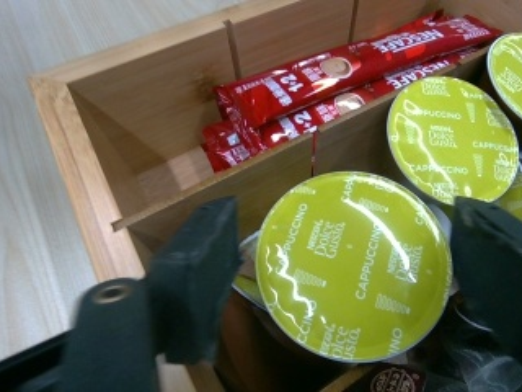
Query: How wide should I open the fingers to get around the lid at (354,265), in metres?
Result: 0.050 metres
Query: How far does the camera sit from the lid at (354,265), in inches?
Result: 3.7 inches
